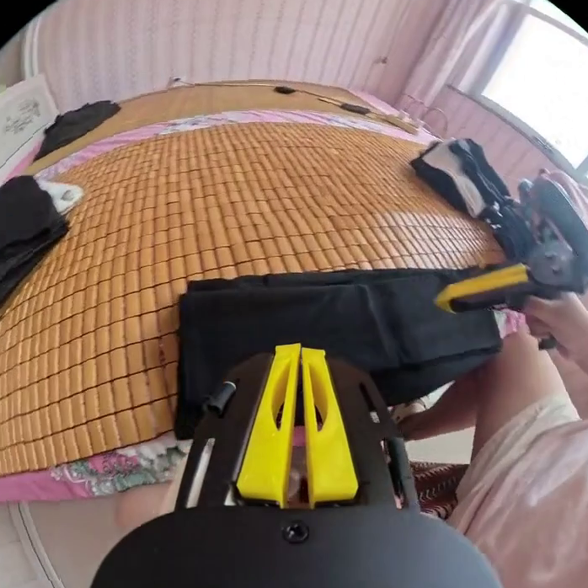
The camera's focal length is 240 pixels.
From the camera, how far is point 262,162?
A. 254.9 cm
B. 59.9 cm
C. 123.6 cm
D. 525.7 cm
B
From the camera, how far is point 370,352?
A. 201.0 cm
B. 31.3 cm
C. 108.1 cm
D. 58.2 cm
B
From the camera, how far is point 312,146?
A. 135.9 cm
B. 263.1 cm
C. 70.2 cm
C
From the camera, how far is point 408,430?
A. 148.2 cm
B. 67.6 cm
B
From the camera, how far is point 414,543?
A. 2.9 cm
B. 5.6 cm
A
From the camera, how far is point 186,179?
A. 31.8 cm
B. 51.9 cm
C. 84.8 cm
B
